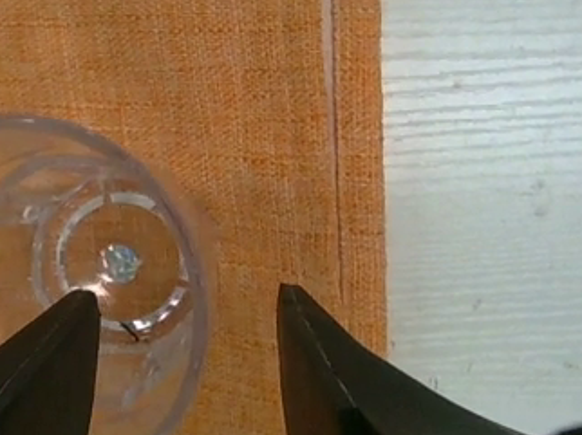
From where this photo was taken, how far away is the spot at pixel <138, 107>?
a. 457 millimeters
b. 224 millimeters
b
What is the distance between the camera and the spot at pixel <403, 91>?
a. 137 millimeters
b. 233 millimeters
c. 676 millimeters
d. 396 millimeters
b
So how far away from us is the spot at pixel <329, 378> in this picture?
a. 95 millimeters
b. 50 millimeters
a
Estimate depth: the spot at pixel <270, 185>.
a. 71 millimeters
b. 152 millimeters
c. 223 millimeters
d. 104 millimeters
c
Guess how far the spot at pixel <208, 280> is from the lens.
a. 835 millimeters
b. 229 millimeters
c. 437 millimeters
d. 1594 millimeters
b
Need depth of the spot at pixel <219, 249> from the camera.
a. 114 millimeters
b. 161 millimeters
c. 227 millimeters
c
